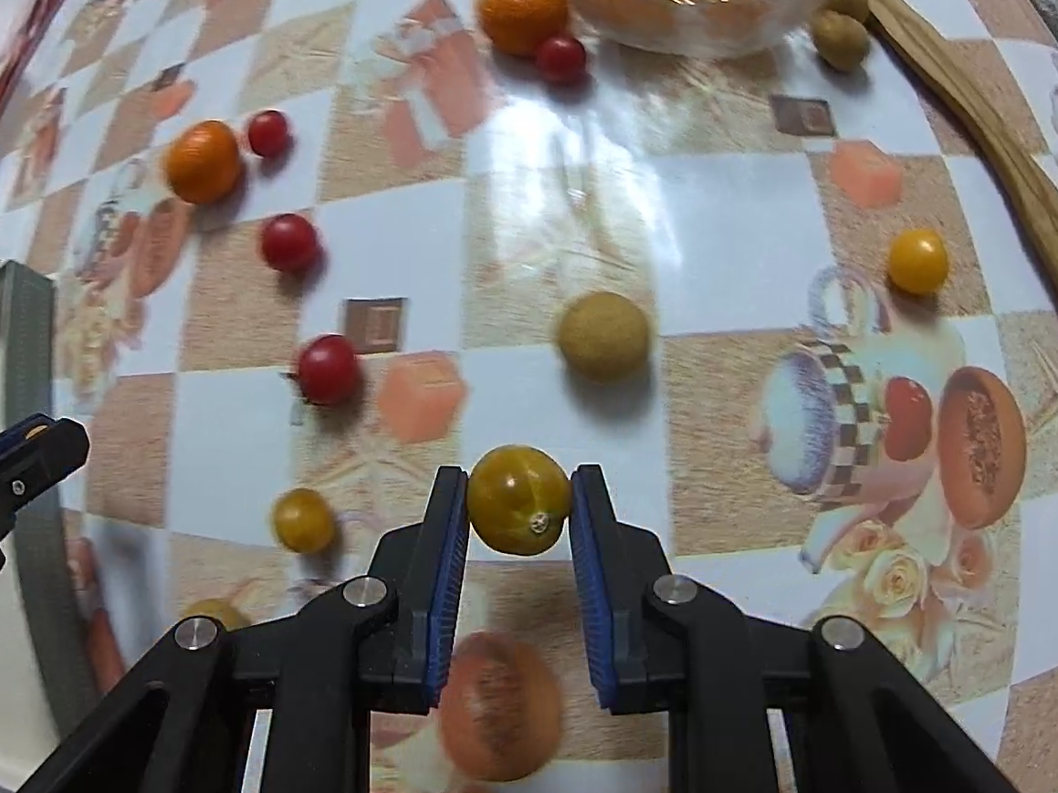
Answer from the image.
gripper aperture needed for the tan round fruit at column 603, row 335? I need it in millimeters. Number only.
28
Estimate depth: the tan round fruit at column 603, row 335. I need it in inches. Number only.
5.9
